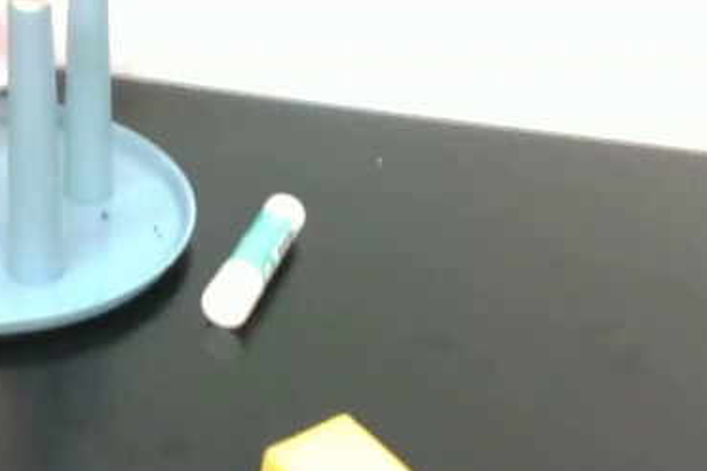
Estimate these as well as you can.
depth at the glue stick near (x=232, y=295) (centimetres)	48.5
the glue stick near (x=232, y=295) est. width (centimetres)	2.0
